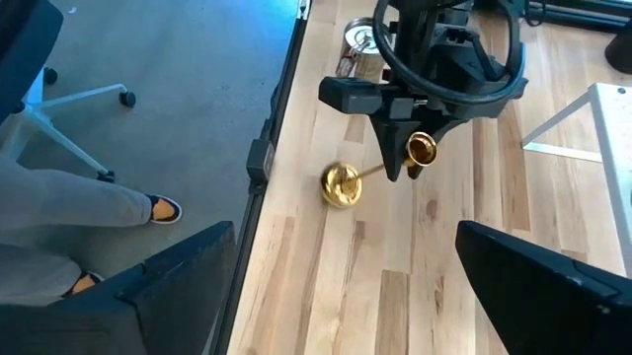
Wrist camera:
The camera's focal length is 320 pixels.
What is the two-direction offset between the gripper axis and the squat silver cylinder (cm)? Centering the claw on the squat silver cylinder means moving it 4.8 centimetres right and 4.8 centimetres up.
